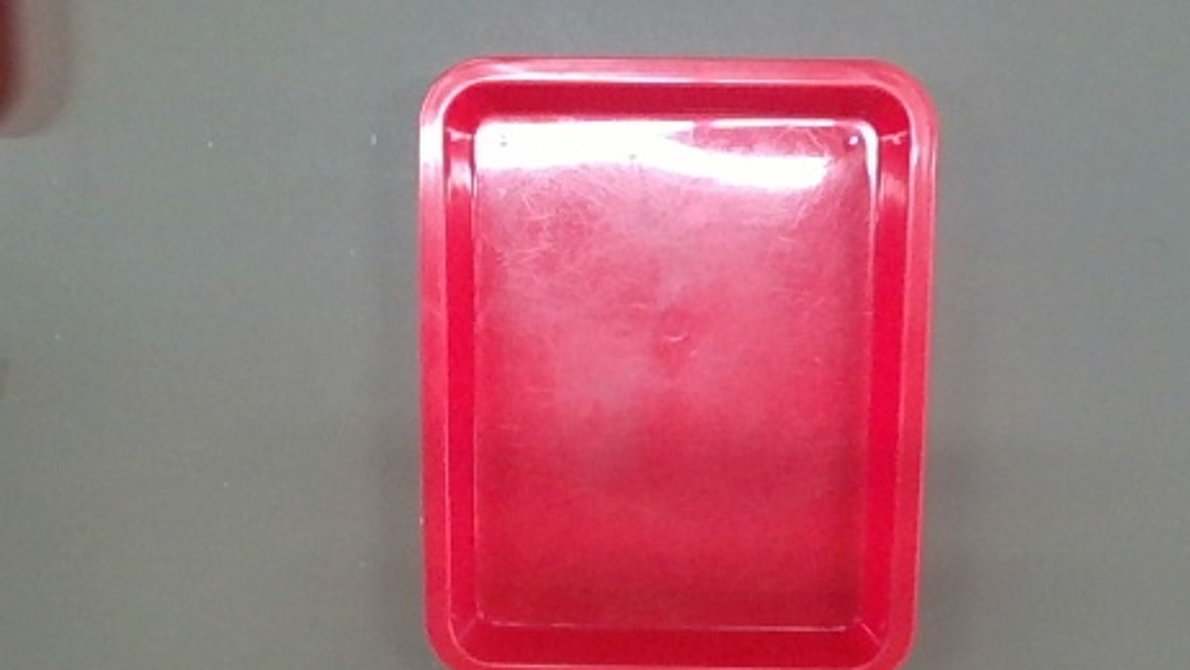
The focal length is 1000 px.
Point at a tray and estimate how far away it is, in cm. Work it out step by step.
Pixel: (678, 251)
Endpoints: (423, 374), (923, 374)
Size in pixels = 923 - 423 = 500 px
Physical size ~ 26.3 cm
Distance from the camera = focal length * physical size / size in pixels = 1000 * 26.3 / 500 = 52.6 cm
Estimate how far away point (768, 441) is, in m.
0.553
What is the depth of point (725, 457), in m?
0.554
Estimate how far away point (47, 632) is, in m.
0.575
